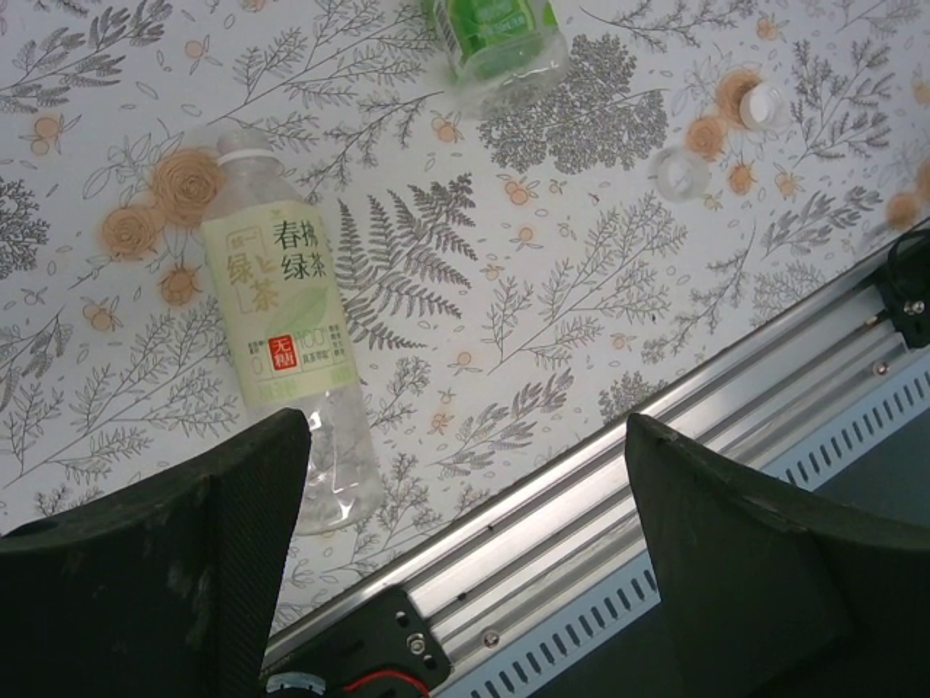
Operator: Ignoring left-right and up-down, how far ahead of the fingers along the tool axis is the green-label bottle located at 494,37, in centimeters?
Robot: 23.8 cm
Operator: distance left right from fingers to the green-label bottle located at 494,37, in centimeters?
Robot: 1.4 cm right
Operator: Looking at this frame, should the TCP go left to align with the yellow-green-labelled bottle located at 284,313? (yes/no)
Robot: yes
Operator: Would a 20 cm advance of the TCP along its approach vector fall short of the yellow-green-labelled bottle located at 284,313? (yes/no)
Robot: no
